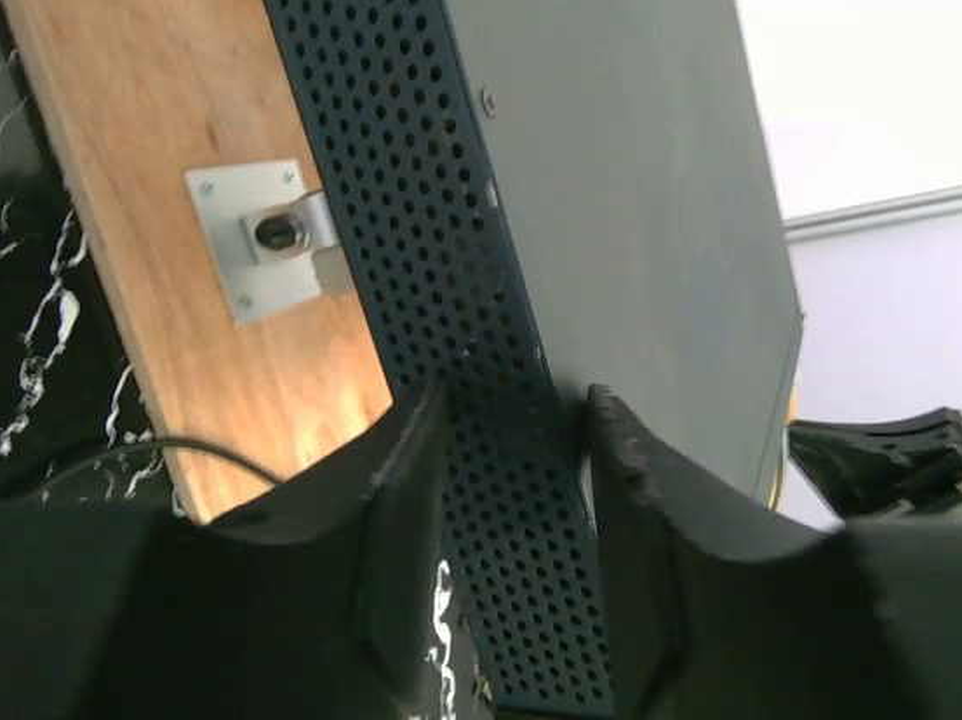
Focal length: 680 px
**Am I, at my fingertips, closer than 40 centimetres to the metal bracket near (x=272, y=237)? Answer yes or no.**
yes

